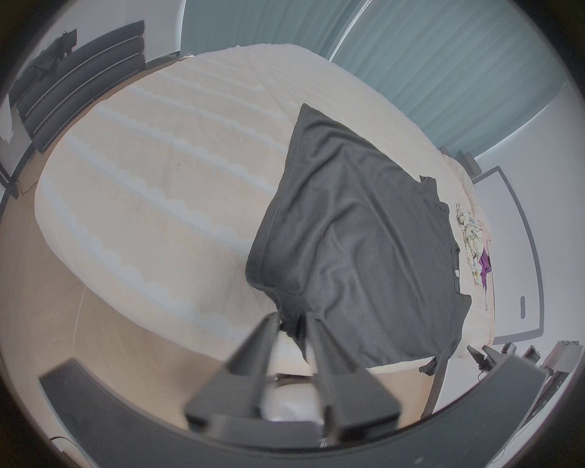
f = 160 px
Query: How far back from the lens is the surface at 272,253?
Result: 15.6 cm
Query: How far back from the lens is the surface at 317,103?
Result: 31.9 cm
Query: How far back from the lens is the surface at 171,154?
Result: 15.1 cm
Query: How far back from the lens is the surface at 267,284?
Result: 14.6 cm
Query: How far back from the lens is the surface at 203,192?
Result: 15.3 cm
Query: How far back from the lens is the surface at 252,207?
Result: 16.8 cm
